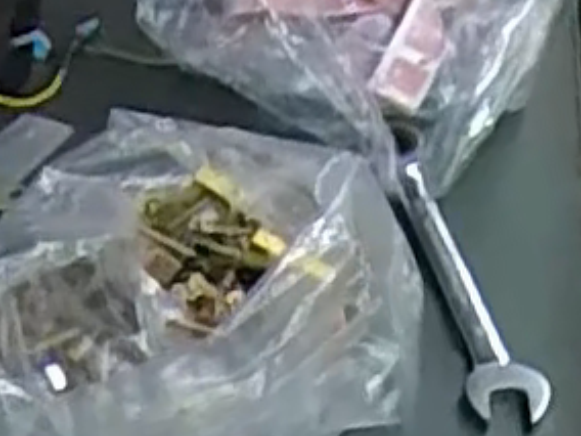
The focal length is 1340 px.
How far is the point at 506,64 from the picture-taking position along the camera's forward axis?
632mm

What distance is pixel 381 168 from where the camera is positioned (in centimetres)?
62.5

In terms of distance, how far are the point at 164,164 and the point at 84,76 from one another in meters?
0.192

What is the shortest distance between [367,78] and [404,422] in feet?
0.619

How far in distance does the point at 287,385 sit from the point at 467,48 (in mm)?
252

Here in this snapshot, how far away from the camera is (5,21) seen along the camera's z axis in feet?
2.418

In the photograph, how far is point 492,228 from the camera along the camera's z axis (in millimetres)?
624

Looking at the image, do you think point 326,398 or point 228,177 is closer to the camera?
point 326,398

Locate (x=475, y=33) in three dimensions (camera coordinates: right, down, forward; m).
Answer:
(0.092, -0.091, 0.659)

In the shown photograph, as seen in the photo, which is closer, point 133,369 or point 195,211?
point 133,369

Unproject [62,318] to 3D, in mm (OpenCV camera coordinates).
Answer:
(-93, 41, 556)

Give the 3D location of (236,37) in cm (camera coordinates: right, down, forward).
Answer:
(-2.7, -9.0, 67.4)

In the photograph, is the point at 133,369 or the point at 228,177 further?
the point at 228,177

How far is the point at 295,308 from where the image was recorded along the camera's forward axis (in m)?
0.462

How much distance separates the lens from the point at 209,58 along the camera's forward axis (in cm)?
64.9

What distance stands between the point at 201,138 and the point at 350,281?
133mm

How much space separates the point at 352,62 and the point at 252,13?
2.26 inches

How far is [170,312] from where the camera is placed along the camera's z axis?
528 millimetres

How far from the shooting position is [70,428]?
0.478m

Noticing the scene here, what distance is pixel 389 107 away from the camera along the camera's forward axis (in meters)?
0.648

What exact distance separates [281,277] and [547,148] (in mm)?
244
